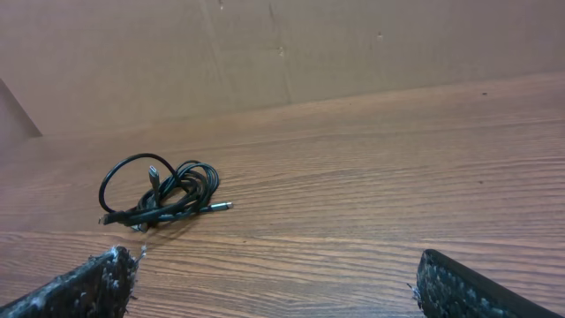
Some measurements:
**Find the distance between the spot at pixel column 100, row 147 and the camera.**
Around 697 mm.

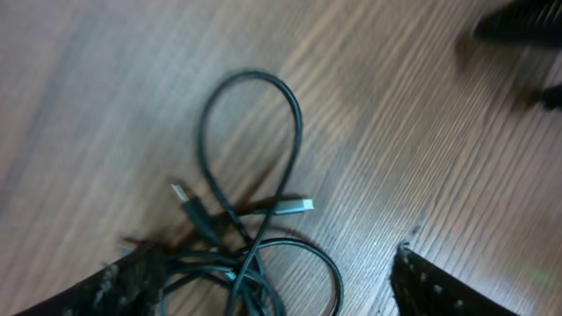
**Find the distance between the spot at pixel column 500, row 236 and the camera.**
Around 254 mm.

